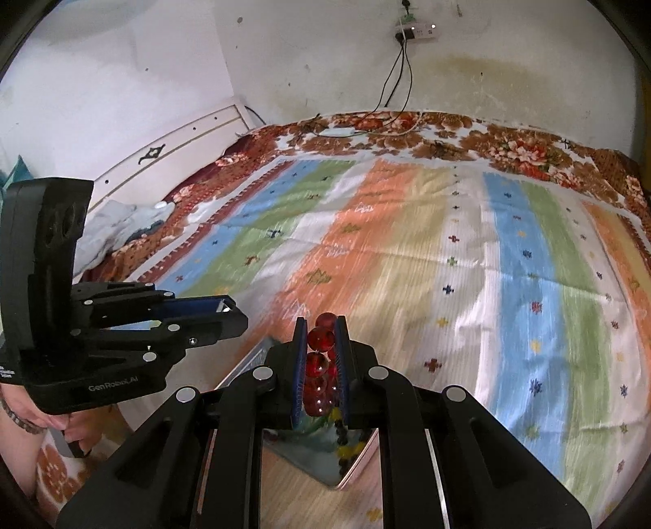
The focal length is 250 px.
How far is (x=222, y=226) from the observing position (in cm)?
56.3

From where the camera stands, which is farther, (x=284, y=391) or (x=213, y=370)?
(x=213, y=370)

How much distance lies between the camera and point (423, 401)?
0.07 m

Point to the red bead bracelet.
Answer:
(321,339)

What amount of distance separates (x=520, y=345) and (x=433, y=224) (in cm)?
26.9

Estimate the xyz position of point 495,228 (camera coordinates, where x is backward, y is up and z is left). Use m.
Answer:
(-0.382, 0.070, -0.318)

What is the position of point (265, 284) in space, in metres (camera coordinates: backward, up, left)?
(-0.391, -0.028, 0.095)

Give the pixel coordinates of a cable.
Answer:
(400,77)

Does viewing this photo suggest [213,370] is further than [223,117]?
No

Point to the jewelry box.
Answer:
(358, 460)

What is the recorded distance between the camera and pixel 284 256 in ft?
1.43

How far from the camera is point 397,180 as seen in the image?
1.899ft

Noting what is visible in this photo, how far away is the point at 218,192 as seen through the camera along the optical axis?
74.7 cm

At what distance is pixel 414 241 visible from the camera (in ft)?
1.32

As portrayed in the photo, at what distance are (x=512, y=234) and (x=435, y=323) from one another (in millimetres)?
256

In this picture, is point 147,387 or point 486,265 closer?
point 147,387

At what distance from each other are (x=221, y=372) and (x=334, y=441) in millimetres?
163

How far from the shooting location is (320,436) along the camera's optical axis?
20.9 centimetres

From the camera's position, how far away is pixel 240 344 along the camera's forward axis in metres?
0.31

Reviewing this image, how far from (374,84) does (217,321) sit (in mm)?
1111
